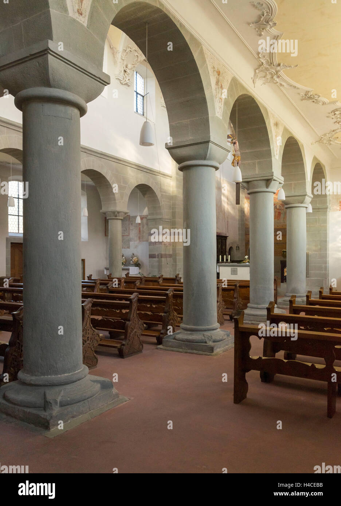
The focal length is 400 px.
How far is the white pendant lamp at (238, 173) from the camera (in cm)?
876.6
